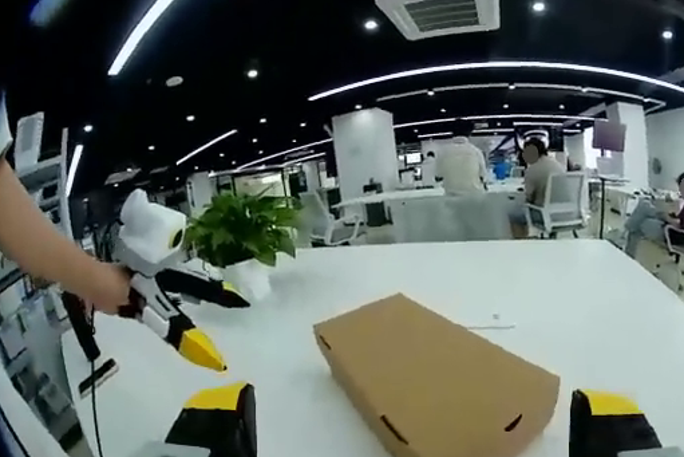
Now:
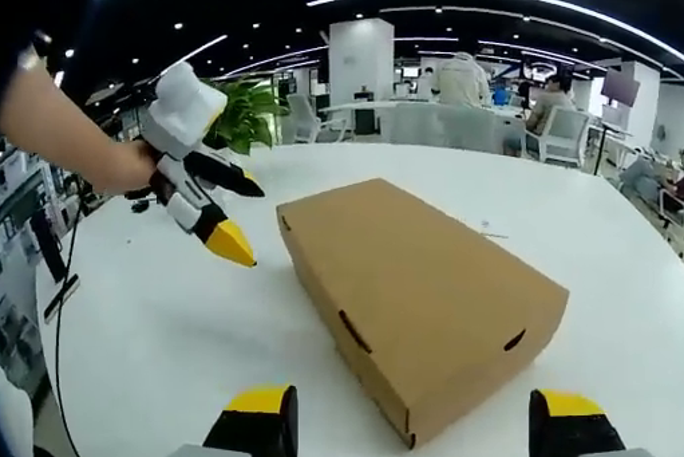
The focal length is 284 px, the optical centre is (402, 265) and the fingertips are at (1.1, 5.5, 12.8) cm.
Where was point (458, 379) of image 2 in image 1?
[472, 455]
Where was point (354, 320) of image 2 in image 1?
[393, 422]
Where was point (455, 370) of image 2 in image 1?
[469, 448]
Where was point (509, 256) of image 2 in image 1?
[507, 356]
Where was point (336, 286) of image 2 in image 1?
[376, 396]
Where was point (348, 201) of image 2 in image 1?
[375, 320]
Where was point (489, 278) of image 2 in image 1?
[492, 377]
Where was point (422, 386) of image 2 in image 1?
out of view
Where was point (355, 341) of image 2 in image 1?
[395, 436]
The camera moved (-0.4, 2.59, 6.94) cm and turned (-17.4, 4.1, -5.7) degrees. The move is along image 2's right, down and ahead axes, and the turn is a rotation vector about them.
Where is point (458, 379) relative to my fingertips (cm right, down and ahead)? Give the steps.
Same point in image 1: (472, 455)
Lens distortion: too large to triangulate
Estimated depth ≈ 14.5 cm
Right of the camera ≈ 3.1 cm
Down from the camera ≈ 6.3 cm
From the fingertips = (right, down, depth) − fingertips = (3.1, 6.3, 14.5) − (1.1, 5.5, 12.8) = (2.0, 0.8, 1.7) cm
Is that point where the fingertips would close? no
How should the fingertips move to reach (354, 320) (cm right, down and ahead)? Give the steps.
Same point in image 1: (393, 422)
Lens distortion: too large to triangulate
Estimated depth ≈ 17.5 cm
Right of the camera = (x − centre x) × depth ÷ focal length = (354 − 402) × 17.5 ÷ 284 = -3.0 cm
Down from the camera = (y − centre y) × depth ÷ focal length = (320 − 265) × 17.5 ÷ 284 = 3.4 cm
From the fingertips = (right, down, depth) − fingertips = (-3.0, 3.4, 17.5) − (1.1, 5.5, 12.8) = (-4.1, -2.1, 4.7) cm
Is that point where the fingertips would close? no
